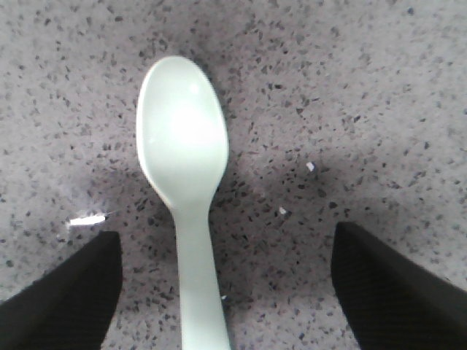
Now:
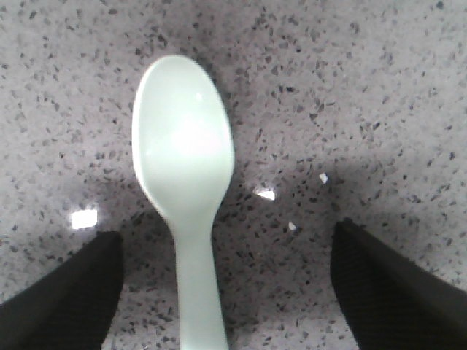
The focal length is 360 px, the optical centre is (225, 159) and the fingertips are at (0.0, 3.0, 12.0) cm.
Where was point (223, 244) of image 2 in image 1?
[219, 228]
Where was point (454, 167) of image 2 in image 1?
[429, 155]
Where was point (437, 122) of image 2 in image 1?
[412, 115]
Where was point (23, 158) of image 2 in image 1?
[37, 150]
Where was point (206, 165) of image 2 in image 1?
[203, 154]
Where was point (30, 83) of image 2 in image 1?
[44, 82]
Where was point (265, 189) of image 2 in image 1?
[257, 177]
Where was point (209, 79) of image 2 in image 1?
[205, 77]
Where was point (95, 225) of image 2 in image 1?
[102, 210]
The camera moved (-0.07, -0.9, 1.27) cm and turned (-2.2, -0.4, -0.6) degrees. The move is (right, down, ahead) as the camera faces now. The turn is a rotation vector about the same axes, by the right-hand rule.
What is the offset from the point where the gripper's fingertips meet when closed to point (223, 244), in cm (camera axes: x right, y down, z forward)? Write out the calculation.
Match in image 1: (219, 228)
Lens distortion: small
With the camera's turn undone = (219, 228) rotated by (2.2, 0.4, 0.6) degrees = (221, 214)
Parallax in y = 214 - 244 = -30 px
Pixels from centre = 214 - 159 = 55 px
Depth = (focal length * move down - pixels from centre * move ahead) / parallax = (360 * (-0.9) - 55 * 1.27) / (-30) = (-324 - 69.85) / (-30) = -393.85 / (-30) = 13.1 cm
Right of the camera = (x - centre x) * depth / focal length = (223 - 225) * 13.1 / 360 = -0.1 cm
Down from the camera = (y - centre y) * depth / focal length = (244 - 159) * 13.1 / 360 = 3.1 cm
Offset = (right, down, depth) - fingertips = (-0.1, 3.1, 13.1) - (0.0, 3.0, 12.0) = (-0.1, 0.1, 1.1) cm
Between the fingers? maybe
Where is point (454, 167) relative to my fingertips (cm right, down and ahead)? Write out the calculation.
Match in image 1: (429, 155)
Lens distortion: small
With the camera's turn undone = (429, 155) rotated by (2.2, 0.4, 0.6) degrees = (433, 143)
Parallax in y = 143 - 167 = -24 px
Pixels from centre = 143 - 159 = -16 px
Depth = (focal length * move down - pixels from centre * move ahead) / parallax = (360 * (-0.9) - (-16) * 1.27) / (-24) = (-324 - (-20.32)) / (-24) = -303.68 / (-24) = 12.7 cm
Right of the camera = (x - centre x) * depth / focal length = (454 - 225) * 12.7 / 360 = 8.1 cm
Down from the camera = (y - centre y) * depth / focal length = (167 - 159) * 12.7 / 360 = 0.3 cm
Offset = (right, down, depth) - fingertips = (8.1, 0.3, 12.7) - (0.0, 3.0, 12.0) = (8.1, -2.7, 0.7) cm
Between the fingers? no
